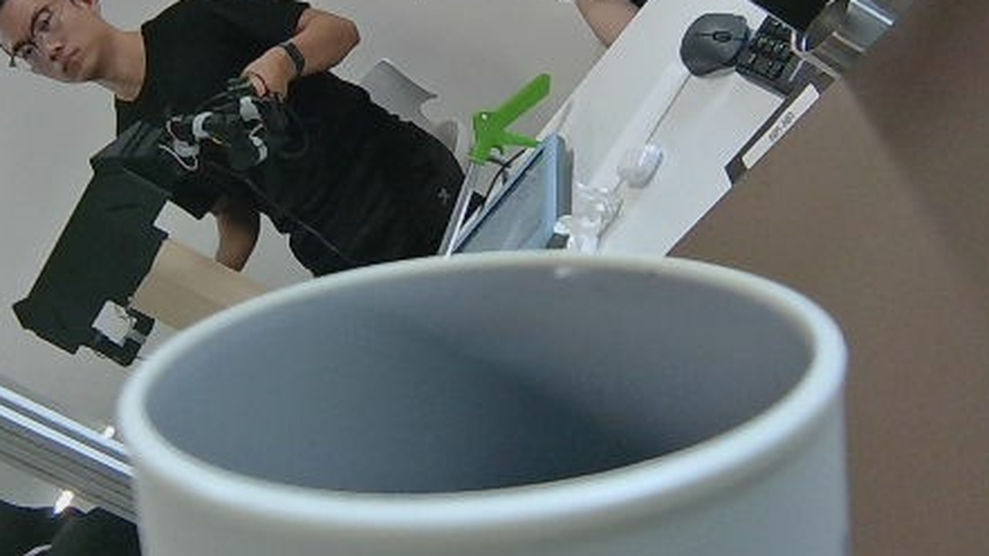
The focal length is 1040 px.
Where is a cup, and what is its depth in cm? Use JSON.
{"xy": [483, 460], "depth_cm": 16.3}
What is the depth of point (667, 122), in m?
1.163
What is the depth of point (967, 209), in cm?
52.9
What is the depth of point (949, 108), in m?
0.581
